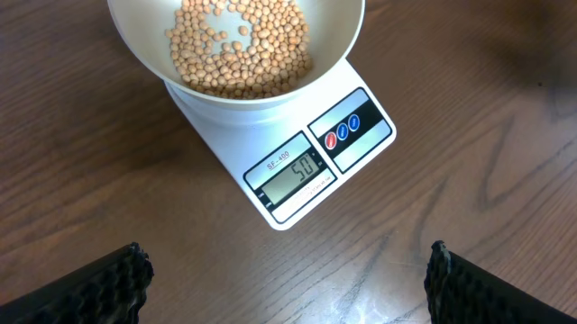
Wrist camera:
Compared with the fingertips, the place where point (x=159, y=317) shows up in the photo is lower.
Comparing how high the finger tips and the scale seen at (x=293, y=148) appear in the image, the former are lower.
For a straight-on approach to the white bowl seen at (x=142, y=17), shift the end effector 4.1 in left and 2.9 in up.
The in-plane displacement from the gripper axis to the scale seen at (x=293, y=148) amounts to 0.1 in right and 1.2 in down.
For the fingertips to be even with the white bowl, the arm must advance 6.3 in.
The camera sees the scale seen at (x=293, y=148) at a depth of 10.3 in.
